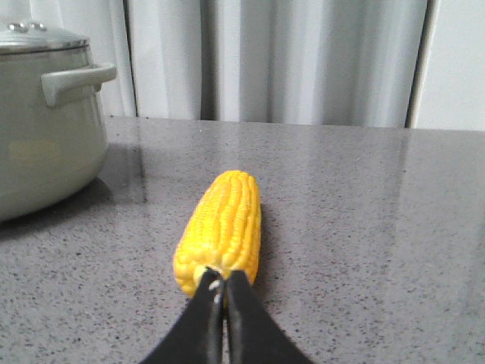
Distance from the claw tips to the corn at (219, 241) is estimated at 11.4 cm.
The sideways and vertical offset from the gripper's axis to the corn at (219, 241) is 0.3 cm to the left and 3.9 cm down.
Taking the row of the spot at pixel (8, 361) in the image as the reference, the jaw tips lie above it.
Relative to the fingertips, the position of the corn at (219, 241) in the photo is higher.
